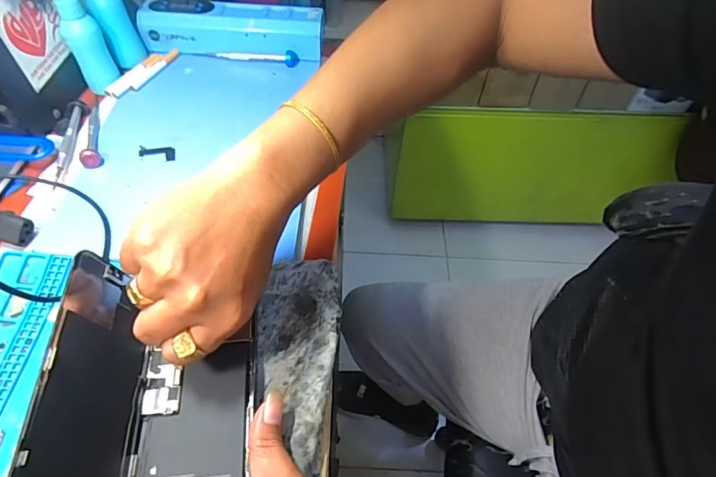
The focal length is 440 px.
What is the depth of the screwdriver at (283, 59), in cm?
52.0
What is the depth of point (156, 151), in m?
0.425
